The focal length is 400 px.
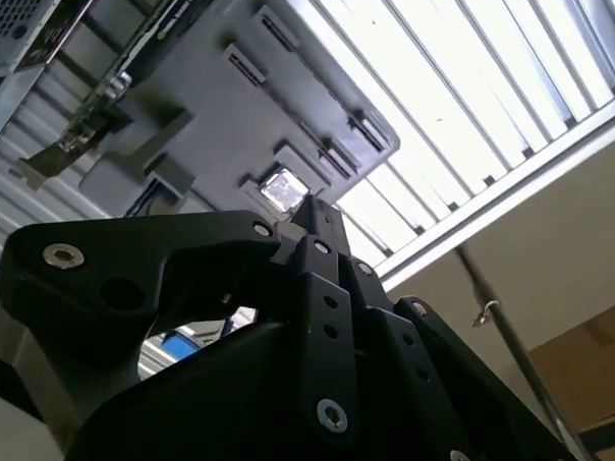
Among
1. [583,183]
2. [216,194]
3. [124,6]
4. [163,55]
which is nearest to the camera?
[163,55]

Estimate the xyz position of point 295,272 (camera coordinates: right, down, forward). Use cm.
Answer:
(-0.3, 1.1, 10.6)

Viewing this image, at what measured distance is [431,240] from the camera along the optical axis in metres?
0.414

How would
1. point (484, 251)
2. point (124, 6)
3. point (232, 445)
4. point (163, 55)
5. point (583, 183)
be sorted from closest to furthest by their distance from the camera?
1. point (232, 445)
2. point (163, 55)
3. point (124, 6)
4. point (583, 183)
5. point (484, 251)

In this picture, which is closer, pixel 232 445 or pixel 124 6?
pixel 232 445

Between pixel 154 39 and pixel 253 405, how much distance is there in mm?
248

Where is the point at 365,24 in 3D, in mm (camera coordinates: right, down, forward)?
(45, -160, 312)

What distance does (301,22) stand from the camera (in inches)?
12.07

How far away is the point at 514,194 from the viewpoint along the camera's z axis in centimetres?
37.8

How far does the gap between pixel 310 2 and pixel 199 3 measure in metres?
0.097

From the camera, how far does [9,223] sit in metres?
0.409

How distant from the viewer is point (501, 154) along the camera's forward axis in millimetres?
364

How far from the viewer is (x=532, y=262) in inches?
51.76

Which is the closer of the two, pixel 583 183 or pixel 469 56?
pixel 469 56

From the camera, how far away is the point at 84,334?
65 mm

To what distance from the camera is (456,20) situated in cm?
30.9

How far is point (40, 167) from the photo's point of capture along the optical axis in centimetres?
24.8

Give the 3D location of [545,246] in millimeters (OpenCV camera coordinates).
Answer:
(762, 52, 1285)

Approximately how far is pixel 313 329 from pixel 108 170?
18.8cm

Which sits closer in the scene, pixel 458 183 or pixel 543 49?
pixel 543 49

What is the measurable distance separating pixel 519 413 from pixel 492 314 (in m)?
0.510

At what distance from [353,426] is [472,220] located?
36.9cm

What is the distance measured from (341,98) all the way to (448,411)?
295 millimetres
